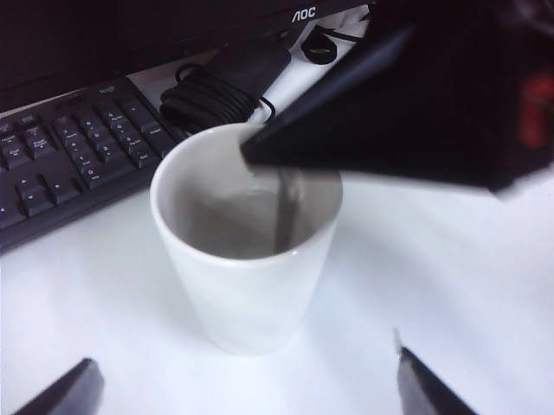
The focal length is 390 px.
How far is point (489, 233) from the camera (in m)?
0.318
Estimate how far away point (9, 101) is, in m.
0.260
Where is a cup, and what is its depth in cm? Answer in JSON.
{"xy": [251, 285], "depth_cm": 16.1}
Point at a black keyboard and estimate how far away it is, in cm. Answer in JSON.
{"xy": [61, 163], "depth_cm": 31.0}
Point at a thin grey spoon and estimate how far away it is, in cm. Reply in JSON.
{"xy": [284, 212], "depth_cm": 22.8}
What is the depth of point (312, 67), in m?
0.456
